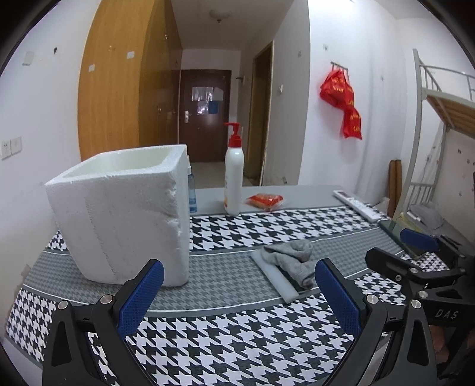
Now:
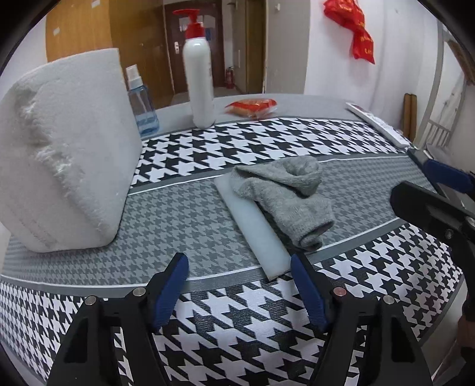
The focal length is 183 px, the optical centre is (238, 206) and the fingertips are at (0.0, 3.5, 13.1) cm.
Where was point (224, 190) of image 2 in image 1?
[257, 259]
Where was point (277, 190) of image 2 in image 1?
[289, 259]
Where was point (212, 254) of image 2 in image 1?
[255, 292]
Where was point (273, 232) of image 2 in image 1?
[288, 281]
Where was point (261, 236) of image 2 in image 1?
[281, 283]
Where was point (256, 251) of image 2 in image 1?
[279, 290]
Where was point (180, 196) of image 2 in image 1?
[229, 261]
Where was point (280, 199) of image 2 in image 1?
[291, 263]
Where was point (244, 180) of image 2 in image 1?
[270, 254]
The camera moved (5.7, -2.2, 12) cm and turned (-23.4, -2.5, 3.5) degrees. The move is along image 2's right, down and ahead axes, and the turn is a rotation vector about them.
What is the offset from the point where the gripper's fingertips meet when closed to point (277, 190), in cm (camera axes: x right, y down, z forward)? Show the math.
In image 1: (289, 259)
Lens distortion: too large to triangulate
Depth by eye ≈ 13.8 cm
Right of the camera = (x − centre x) × depth ÷ focal length = (277 − 238) × 13.8 ÷ 183 = 2.9 cm
Down from the camera = (y − centre y) × depth ÷ focal length = (190 − 206) × 13.8 ÷ 183 = -1.2 cm
Offset = (right, down, depth) − fingertips = (2.9, -1.2, 13.8) − (0.0, 3.5, 13.1) = (2.9, -4.7, 0.7) cm
If I closed now, would that point be between the fingertips? no
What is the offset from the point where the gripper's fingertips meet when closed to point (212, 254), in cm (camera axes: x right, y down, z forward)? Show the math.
In image 1: (255, 292)
Lens distortion: small
Without the rotation = (255, 292) rotated by (23.4, 2.5, -3.5) degrees = (264, 211)
Disparity in x = 264 − 212 = 52 px
Pixels from centre = 264 − 238 = 26 px
Depth = (focal length × move right − pixels from centre × move ahead) ÷ disparity = (183 × 5.7 − 26 × 12) ÷ 52 = (1043.1 − 312) ÷ 52 = 731.1 ÷ 52 = 14.1 cm
Right of the camera ≈ -2.1 cm
Down from the camera ≈ 3.8 cm
Offset = (right, down, depth) − fingertips = (-2.1, 3.8, 14.1) − (0.0, 3.5, 13.1) = (-2.1, 0.3, 1.0) cm
If I closed now, would that point be between the fingertips? maybe
